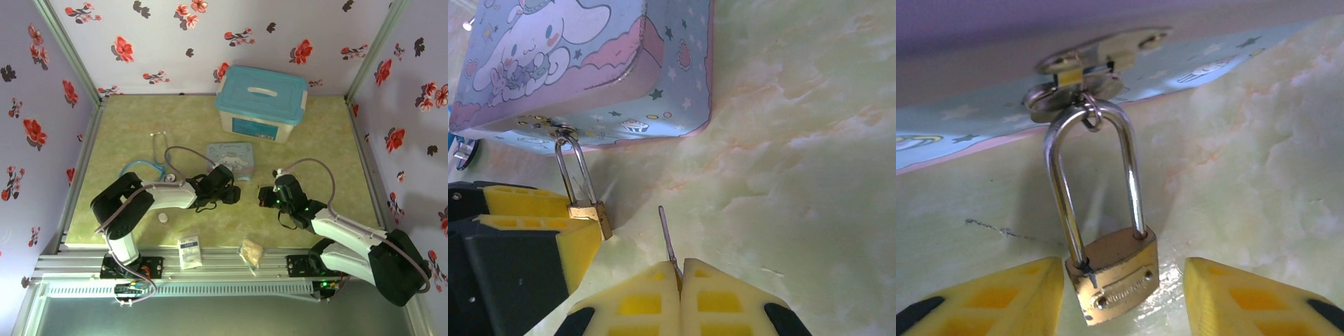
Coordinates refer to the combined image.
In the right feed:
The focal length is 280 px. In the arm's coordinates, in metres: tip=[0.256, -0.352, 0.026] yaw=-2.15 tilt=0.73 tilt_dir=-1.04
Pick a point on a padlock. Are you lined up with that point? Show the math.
Padlock: at (1114, 276)
Spot straight below the gripper: (1123, 253)
Error right in the picture: about -0.006 m
Error up in the picture: about -0.005 m
Picture right, in the arm's axes = (cos(yaw), sin(yaw)) = (cos(-2.15), sin(-2.15)) = (-0.547, -0.837)
Picture up, in the arm's axes = (-sin(yaw), cos(yaw)) = (0.837, -0.547)
Move = error right * picture right + error up * picture up = -0.006 * (-0.547, -0.837) + (-0.005) * (0.837, -0.547) = (-0.001, 0.008) m
New position = tip + move = (0.256, -0.352) + (-0.001, 0.008) = (0.255, -0.344) m
Length of the move = sqrt((-0.001)^2 + 0.008^2) = 0.008 m
Lined up (within 0.02 m)? 0.008 < 0.02, so yes
